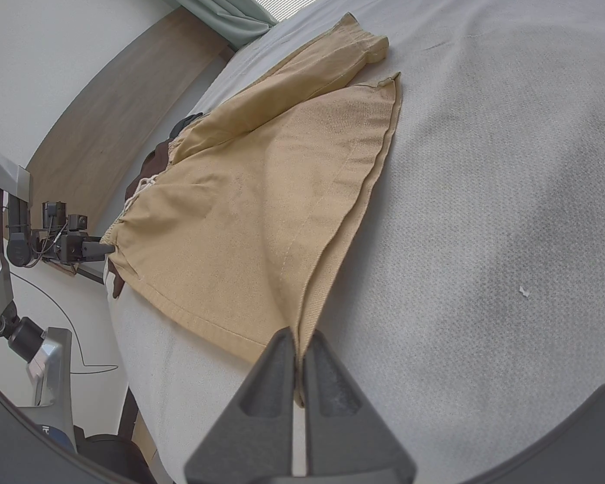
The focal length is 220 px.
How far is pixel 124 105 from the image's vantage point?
713 mm

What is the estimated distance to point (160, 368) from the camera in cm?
20.2

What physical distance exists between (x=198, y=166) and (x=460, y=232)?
1.014 feet

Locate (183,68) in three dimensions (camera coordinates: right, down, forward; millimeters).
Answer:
(-632, -893, 872)

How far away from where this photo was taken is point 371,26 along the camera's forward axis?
0.746 feet

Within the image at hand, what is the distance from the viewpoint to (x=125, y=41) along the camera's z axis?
0.637 m

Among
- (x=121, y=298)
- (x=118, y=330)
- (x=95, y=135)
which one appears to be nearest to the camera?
(x=118, y=330)

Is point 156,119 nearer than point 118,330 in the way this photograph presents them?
No

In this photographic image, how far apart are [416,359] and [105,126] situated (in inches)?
47.03

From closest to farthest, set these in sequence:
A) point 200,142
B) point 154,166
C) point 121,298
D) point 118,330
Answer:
point 200,142
point 118,330
point 121,298
point 154,166

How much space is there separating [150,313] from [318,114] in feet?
1.043

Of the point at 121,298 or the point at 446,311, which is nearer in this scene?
the point at 446,311

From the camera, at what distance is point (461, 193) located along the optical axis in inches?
3.81

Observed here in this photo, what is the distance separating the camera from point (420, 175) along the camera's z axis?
115 millimetres

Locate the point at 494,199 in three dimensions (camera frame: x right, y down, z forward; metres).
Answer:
(0.090, -0.017, 0.084)

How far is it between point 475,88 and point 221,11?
4.534 feet

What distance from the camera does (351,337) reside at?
106 mm

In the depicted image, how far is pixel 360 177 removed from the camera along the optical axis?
0.127 metres

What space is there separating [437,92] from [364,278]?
0.140 meters

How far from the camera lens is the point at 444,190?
103mm

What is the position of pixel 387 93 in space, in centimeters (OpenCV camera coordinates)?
(6.8, -11.4, 14.6)

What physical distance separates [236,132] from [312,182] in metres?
0.176
